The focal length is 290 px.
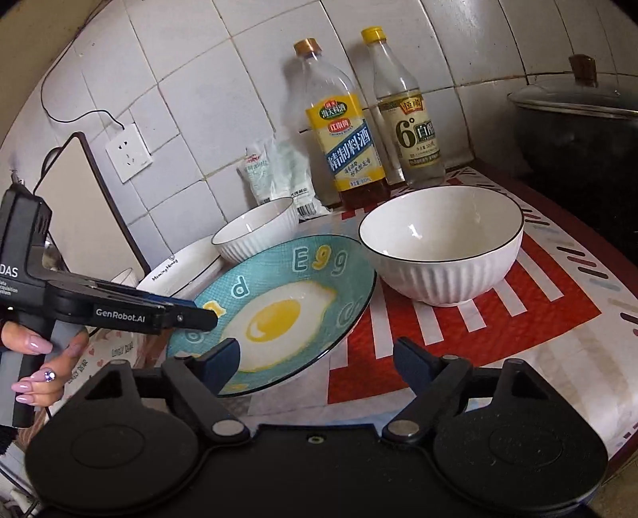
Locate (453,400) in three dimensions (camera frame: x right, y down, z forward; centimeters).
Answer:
(3.8, 3.4, 7.1)

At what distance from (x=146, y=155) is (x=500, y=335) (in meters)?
0.579

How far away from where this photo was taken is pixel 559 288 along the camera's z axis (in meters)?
0.160

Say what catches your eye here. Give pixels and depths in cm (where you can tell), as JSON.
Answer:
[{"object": "black lidded wok", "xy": [578, 120]}, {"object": "pink bear plate", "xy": [108, 351], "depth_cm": 32.0}, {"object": "cutting board", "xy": [84, 207], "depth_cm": 47.9}]

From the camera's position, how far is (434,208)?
0.231 m

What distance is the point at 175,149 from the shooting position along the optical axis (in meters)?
0.450

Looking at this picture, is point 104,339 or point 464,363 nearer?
point 464,363

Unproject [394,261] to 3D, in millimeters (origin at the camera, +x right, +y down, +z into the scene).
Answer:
(45, -8, 163)

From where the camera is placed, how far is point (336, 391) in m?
0.180

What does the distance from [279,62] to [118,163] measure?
0.356m

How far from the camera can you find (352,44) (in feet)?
1.134

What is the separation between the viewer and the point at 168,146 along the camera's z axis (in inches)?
17.61

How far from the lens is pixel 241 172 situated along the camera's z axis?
18.38 inches

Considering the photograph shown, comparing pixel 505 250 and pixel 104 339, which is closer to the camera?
pixel 505 250

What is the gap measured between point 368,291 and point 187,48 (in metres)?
0.484

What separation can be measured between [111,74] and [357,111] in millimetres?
468

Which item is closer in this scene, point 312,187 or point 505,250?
point 505,250

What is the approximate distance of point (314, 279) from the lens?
0.291 m
